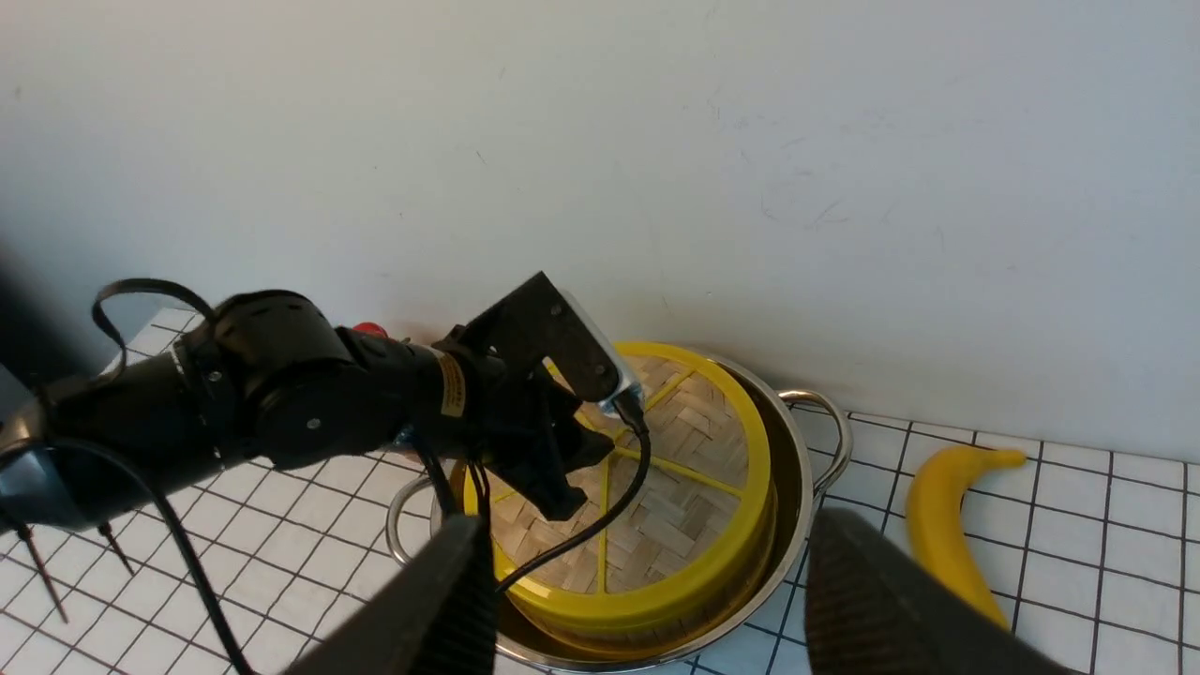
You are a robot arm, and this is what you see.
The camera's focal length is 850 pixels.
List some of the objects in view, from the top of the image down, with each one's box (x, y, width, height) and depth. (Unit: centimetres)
yellow woven basket: [490, 342, 286, 316], 55.5 cm
metal pot: [385, 352, 467, 321], 56.0 cm
yellow banana: [907, 445, 120, 184], 58.7 cm

